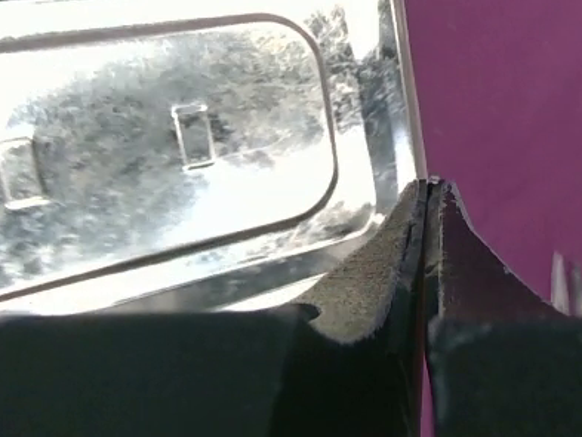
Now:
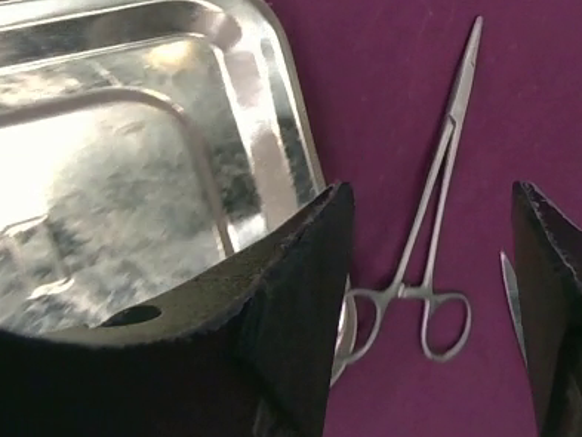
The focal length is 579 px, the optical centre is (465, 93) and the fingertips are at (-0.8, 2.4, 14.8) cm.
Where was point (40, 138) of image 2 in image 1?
[207, 43]
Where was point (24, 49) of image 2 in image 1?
out of view
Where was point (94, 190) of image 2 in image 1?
[242, 90]
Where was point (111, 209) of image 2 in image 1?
[253, 108]
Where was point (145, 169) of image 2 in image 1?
[281, 78]
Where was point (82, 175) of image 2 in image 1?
[235, 77]
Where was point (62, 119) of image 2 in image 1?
[224, 30]
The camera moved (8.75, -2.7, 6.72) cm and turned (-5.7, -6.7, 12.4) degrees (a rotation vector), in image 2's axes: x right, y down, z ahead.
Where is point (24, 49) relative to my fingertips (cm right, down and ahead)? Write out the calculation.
Match in image 1: out of view, so can't triangulate
Depth by eye: about 17.8 cm
Right of the camera: about -13.8 cm
Down from the camera: about -1.4 cm
From the fingertips = (right, down, depth) - fingertips = (-13.8, -1.4, 17.8) - (-0.8, 2.4, 14.8) = (-13.0, -3.8, 3.0) cm
Is that point where the fingertips would close? no
